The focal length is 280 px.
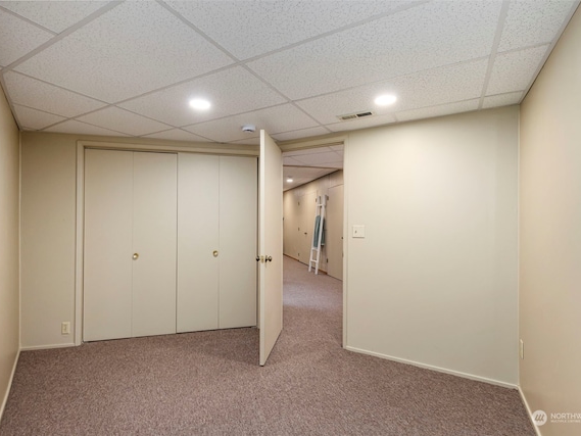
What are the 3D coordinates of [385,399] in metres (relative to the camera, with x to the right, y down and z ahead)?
(0.67, 1.29, 2.00)

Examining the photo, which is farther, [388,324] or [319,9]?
[388,324]

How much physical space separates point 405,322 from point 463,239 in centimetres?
86

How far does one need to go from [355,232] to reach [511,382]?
5.28 ft

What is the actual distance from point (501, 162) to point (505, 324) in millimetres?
1226

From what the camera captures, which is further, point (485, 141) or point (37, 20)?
point (485, 141)

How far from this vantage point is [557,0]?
115 cm

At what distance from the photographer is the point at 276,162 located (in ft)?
9.28

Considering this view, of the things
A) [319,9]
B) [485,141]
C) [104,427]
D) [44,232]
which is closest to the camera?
[319,9]

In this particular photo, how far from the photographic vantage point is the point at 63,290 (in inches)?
106

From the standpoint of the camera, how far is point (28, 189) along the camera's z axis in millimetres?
2581

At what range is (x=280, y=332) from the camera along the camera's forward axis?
310 cm

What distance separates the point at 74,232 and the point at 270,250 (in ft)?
6.60

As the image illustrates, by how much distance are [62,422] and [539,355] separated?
2964mm

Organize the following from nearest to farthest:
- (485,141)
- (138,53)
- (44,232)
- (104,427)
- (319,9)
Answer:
(319,9) → (138,53) → (104,427) → (485,141) → (44,232)

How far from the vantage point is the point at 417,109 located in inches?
86.9

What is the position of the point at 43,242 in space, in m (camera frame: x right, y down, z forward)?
(-2.42, 0.24, 2.63)

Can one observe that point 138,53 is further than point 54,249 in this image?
No

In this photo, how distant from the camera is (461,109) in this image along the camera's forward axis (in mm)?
2224

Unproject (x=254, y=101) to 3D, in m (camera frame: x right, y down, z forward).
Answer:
(-0.27, -0.86, 2.04)

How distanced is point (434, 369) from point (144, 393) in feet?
7.61

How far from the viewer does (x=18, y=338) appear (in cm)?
253

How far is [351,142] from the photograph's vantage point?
107 inches
